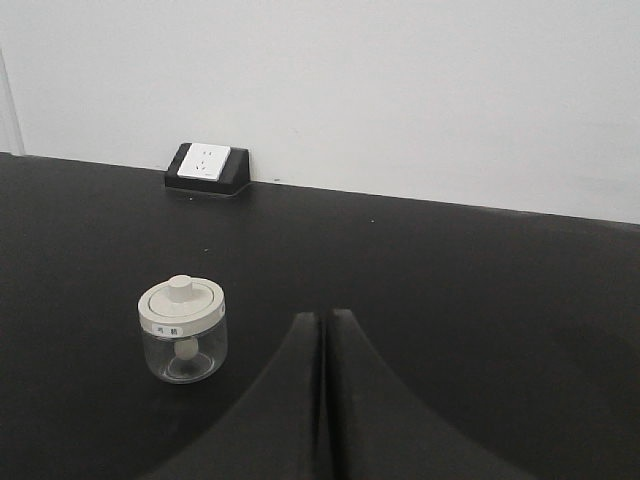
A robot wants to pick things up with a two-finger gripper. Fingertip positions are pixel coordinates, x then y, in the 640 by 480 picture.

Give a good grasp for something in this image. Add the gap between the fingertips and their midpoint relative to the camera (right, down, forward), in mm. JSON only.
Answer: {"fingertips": [[133, 316], [229, 301]], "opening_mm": 90, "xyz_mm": [-134, 83, 483]}

